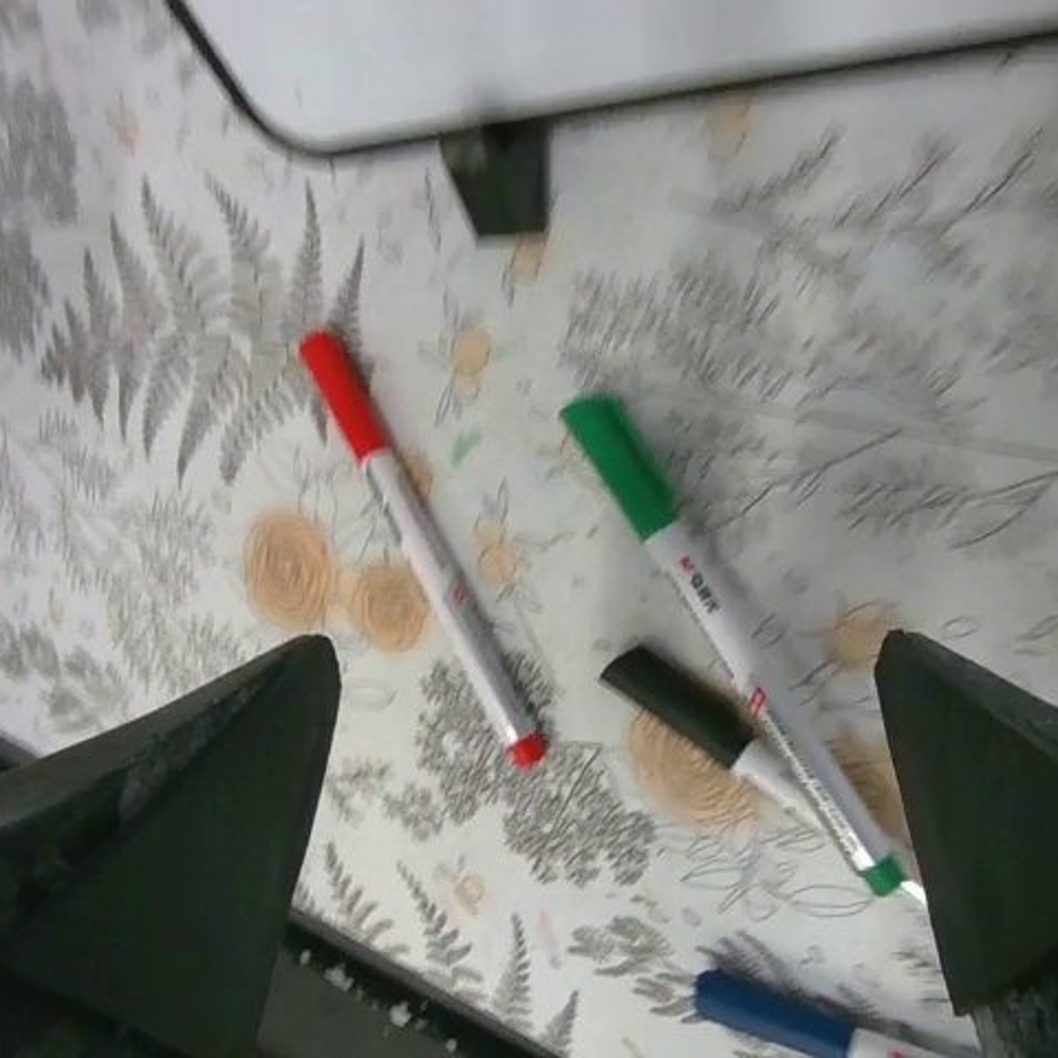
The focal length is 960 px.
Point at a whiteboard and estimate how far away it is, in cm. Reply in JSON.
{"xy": [358, 71], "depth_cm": 23.1}
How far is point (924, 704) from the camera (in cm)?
12.5
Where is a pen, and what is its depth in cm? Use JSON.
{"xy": [735, 1003], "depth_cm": 24.6}
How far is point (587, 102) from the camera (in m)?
0.222
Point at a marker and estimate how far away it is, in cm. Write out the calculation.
Location: (325, 358)
Edges: (313, 333), (534, 762)
Apparent span = sqrt((534 - 313)**2 + (762 - 333)**2) = 483 px
Physical span ~ 14.1 cm
Depth = focal length * physical span / apparent span = 960 * 14.1 / 483 = 28.0 cm
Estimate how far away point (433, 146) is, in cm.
26.8
